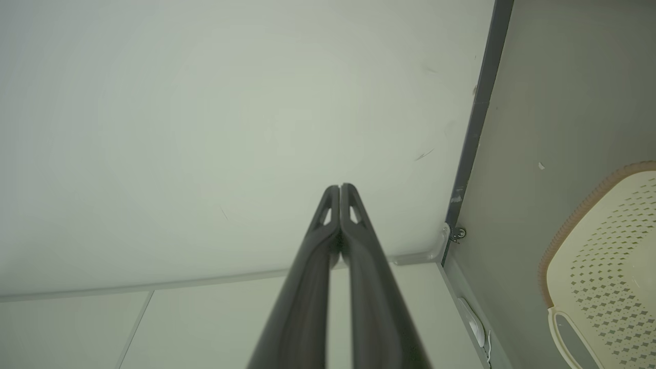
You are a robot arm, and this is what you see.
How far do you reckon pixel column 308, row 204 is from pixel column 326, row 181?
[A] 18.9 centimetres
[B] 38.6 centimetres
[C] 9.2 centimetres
[C]
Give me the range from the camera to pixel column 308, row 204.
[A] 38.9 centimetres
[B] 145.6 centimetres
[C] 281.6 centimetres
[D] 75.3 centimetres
[D]
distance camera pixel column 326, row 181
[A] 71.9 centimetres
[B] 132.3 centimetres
[A]
